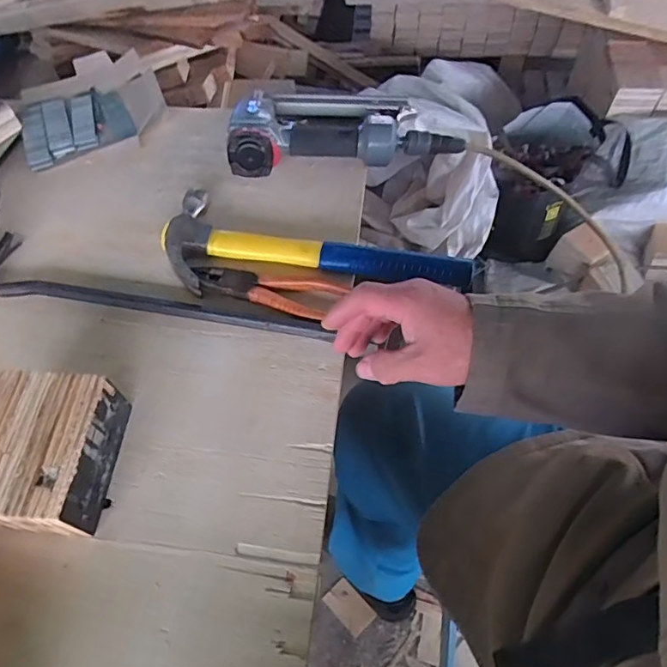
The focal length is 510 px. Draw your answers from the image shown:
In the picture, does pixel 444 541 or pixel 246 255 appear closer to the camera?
pixel 444 541

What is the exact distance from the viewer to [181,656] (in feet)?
1.169

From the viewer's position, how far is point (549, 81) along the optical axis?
1.663m

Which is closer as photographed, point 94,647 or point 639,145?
point 94,647

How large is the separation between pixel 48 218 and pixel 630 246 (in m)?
1.212

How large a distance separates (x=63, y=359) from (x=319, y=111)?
1.457 ft

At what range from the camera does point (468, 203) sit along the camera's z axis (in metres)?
1.047

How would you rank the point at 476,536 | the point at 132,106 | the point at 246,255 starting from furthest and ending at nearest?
the point at 132,106 → the point at 246,255 → the point at 476,536

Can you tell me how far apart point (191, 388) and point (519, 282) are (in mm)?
912

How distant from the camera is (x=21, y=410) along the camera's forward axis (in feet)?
1.307

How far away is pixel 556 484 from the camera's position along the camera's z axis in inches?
17.86

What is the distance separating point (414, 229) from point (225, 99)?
1.668 feet

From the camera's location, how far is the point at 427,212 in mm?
1076

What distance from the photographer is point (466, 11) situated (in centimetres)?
156.1

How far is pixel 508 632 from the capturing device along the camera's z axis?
0.401 metres

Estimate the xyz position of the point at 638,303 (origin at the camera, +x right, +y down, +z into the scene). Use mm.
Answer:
(214, -20, 371)

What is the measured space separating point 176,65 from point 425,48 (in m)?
0.970

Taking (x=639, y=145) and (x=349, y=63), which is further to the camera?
(x=349, y=63)

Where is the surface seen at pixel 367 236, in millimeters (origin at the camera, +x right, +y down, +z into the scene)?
(76, -218, 1171)

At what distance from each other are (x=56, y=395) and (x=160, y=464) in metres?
0.105

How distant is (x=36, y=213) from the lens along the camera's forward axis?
0.597 metres

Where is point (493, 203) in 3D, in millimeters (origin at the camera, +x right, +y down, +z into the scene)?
(324, -262, 1070)

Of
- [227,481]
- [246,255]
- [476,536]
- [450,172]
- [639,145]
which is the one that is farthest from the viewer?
[639,145]
